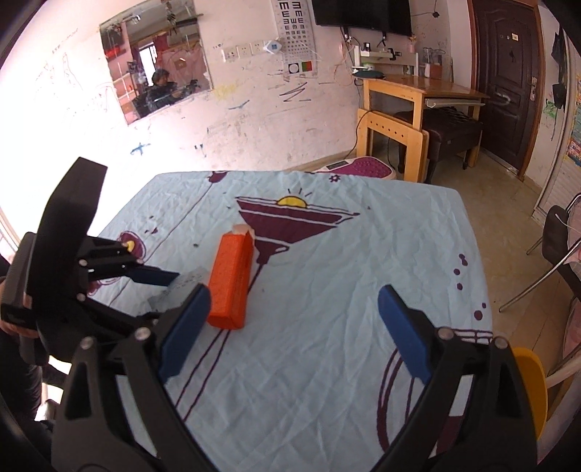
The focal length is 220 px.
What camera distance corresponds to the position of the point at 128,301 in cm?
19.8

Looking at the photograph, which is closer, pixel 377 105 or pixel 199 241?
pixel 199 241

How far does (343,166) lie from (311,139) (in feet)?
1.060

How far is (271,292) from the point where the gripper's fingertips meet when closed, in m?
0.071

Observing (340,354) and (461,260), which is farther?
(461,260)

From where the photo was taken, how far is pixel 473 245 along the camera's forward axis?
190 millimetres

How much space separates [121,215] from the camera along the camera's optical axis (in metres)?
0.342

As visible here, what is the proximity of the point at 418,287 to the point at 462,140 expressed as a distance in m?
1.659

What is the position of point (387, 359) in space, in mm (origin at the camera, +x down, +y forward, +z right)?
(97, 136, 69)

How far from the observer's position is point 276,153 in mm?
1551

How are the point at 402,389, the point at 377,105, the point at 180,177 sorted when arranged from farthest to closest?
the point at 377,105
the point at 180,177
the point at 402,389

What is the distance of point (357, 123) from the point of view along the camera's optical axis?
1627 millimetres

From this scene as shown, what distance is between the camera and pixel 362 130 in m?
1.592

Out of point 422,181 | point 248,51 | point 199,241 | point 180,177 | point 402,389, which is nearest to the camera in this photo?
point 402,389

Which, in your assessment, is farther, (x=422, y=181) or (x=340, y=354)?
(x=422, y=181)

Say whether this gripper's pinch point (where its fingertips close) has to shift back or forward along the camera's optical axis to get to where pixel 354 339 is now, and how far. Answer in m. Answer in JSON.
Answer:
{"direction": "forward", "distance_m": 0.024}

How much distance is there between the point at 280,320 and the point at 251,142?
144.5 cm

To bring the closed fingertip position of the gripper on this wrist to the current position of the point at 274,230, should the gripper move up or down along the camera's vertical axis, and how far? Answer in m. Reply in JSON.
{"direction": "up", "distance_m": 0.035}

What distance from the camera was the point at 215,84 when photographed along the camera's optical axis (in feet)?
3.538

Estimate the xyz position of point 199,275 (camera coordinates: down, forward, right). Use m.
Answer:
(0.047, 0.214, -0.098)

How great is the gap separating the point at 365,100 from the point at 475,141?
3.303 feet

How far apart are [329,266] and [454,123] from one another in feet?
5.613

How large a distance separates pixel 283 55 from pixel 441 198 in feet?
4.579

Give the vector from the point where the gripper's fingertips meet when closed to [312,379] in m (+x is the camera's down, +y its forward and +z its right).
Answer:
(0.071, 0.006, 0.012)

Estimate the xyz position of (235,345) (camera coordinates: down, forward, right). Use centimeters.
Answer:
(9.4, 16.0, -4.8)

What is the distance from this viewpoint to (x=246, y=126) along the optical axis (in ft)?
4.382

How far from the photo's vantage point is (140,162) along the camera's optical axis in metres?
1.147
